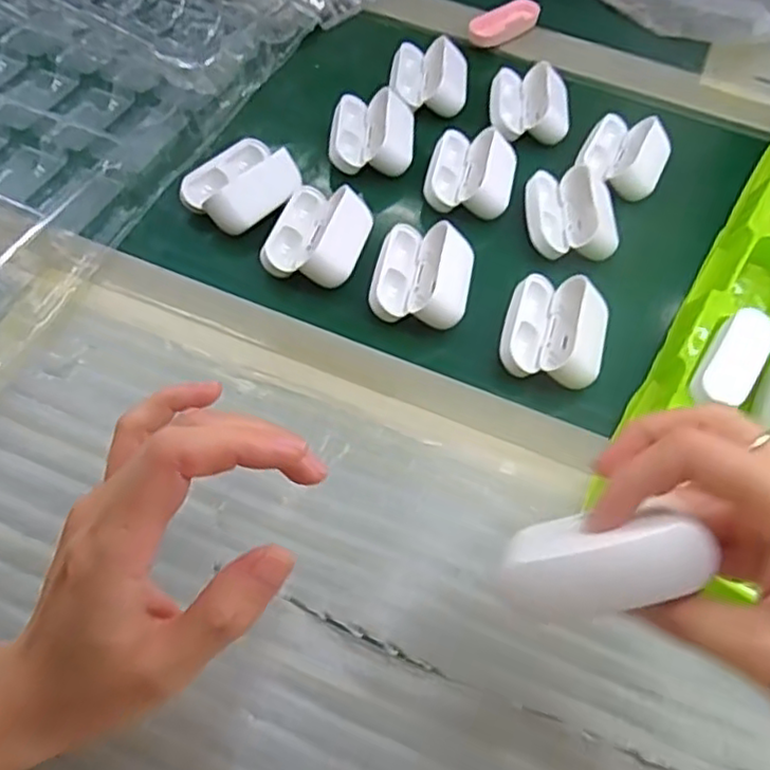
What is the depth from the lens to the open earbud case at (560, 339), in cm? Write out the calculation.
Edge pixels: (575, 274), (575, 390)
Real size across the line of sight ≈ 6.3 cm
Size in pixels = 390 − 274 = 116 px
Focal length ≈ 690 px
Distance = focal length × real size / size in pixels = 690 × 6.3 / 116 = 37.5 cm
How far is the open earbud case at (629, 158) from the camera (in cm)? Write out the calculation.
Edge pixels: (657, 117), (610, 185)
Real size across the line of sight ≈ 5.5 cm
Size in pixels = √((657 − 610)² + (185 − 117)²) = 83 px
Distance = focal length × real size / size in pixels = 690 × 5.5 / 83 = 45.7 cm
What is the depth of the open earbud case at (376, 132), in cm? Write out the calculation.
Edge pixels: (387, 86), (387, 176)
Real size across the line of sight ≈ 5.9 cm
Size in pixels = 176 − 86 = 90 px
Distance = focal length × real size / size in pixels = 690 × 5.9 / 90 = 45.2 cm
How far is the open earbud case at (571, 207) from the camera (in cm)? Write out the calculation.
Edge pixels: (584, 165), (584, 257)
Real size across the line of sight ≈ 5.8 cm
Size in pixels = 257 − 165 = 92 px
Distance = focal length × real size / size in pixels = 690 × 5.8 / 92 = 43.5 cm
